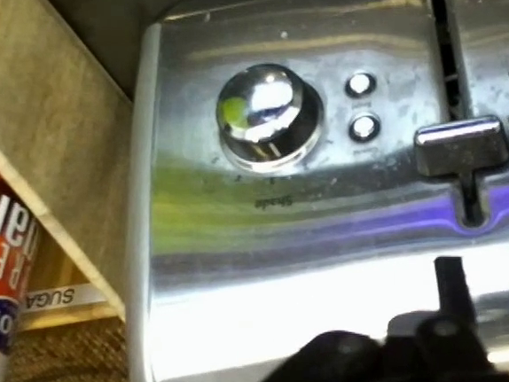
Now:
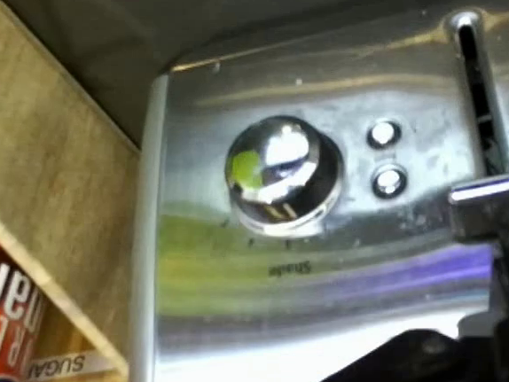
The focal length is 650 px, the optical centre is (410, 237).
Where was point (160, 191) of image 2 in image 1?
[154, 130]
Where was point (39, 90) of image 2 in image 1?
[36, 33]
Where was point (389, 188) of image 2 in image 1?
[364, 133]
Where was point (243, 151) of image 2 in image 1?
[232, 95]
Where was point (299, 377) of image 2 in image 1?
[280, 295]
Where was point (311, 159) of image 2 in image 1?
[295, 105]
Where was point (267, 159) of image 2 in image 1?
[253, 105]
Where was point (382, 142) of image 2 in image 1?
[359, 91]
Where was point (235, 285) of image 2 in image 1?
[223, 215]
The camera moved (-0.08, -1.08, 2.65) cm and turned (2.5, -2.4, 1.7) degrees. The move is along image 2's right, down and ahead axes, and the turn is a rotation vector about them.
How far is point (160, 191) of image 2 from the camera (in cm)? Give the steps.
Same point in image 1: (154, 130)
Lens distortion: small
Corrected for the turn = (154, 130) rotated by (-2.5, 2.4, -1.7) degrees = (184, 167)
Shift in x = 184 - 160 = 24 px
Pixels from centre = 184 - 410 = -226 px
Depth = (focal length × move right - pixels from centre × move ahead) / shift = (650 × (-0.08) - (-226) × 2.65) / 24 = (-52 - (-598.9)) / 24 = 546.9 / 24 = 22.8 cm
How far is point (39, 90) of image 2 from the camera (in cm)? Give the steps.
Same point in image 1: (36, 33)
Lens distortion: small
Corrected for the turn = (36, 33) rotated by (-2.5, 2.4, -1.7) degrees = (70, 78)
Shift in x = 70 - 39 = 31 px
Pixels from centre = 70 - 410 = -340 px
Depth = (focal length × move right - pixels from centre × move ahead) / shift = (650 × (-0.08) - (-340) × 2.65) / 31 = (-52 - (-901)) / 31 = 849 / 31 = 27.4 cm
